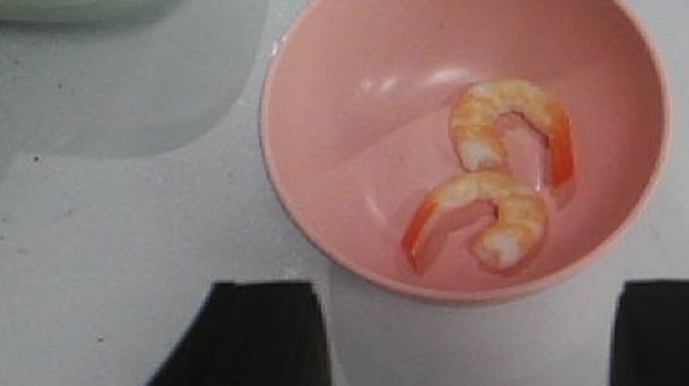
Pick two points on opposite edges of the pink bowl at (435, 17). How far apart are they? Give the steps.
Actual span ≈ 13.3 cm
Edge pixels: (262, 121), (667, 121)
Apparent span = 667 - 262 = 405 px
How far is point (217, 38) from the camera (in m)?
0.389
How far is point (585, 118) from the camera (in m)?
0.343
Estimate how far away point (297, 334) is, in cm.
10.3
